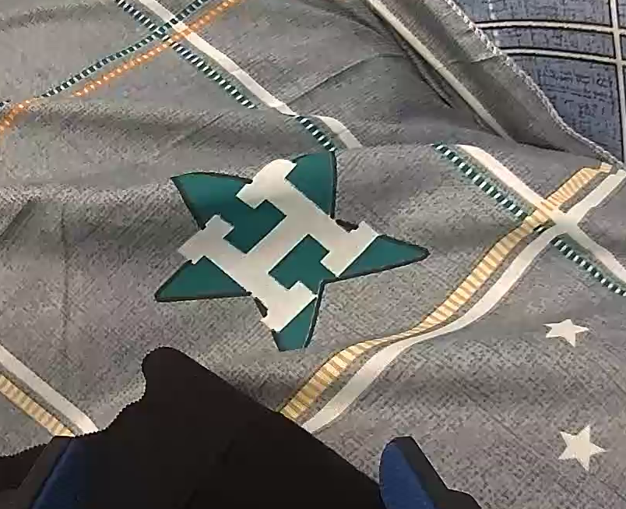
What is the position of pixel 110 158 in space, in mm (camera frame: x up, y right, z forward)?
(46, -91, 205)

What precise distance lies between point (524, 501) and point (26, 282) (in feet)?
0.689

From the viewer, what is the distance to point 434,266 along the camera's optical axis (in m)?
0.198

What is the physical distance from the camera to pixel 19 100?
0.202 meters

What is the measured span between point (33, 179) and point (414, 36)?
229mm

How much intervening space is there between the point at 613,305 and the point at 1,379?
26.1cm

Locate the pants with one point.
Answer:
[207, 468]

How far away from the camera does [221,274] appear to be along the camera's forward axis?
0.660ft

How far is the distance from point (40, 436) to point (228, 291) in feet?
0.349

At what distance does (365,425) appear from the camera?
0.149 metres

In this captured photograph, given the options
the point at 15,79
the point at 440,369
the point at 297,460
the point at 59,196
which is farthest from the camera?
the point at 15,79

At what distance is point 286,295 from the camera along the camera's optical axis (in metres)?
0.197

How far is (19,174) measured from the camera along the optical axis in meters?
0.187

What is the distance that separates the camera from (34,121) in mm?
198

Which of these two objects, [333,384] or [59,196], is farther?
[59,196]

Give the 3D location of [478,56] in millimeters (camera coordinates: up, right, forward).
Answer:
(115, 99, 251)

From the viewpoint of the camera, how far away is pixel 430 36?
265mm

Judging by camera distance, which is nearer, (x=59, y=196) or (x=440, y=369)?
(x=440, y=369)
